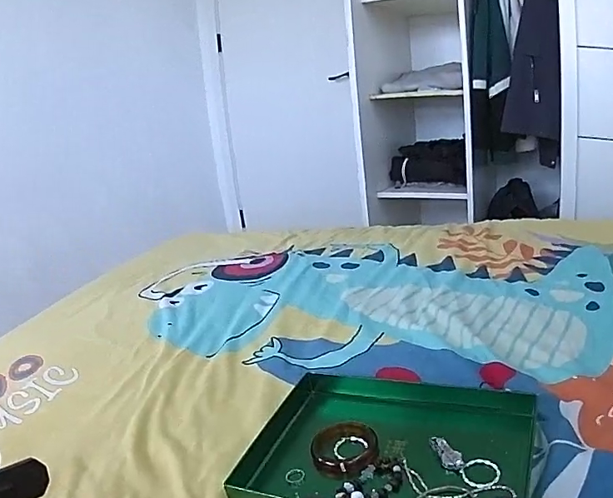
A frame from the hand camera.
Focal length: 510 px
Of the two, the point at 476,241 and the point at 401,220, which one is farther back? point at 401,220
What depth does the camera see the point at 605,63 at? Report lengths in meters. 1.31
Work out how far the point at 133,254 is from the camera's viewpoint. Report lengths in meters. 2.45
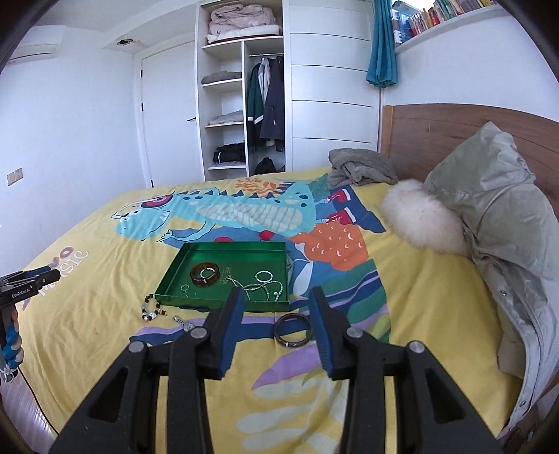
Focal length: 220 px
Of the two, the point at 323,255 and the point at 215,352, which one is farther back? point at 323,255
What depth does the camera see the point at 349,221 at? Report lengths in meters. 0.63
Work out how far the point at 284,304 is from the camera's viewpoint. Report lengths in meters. 0.41
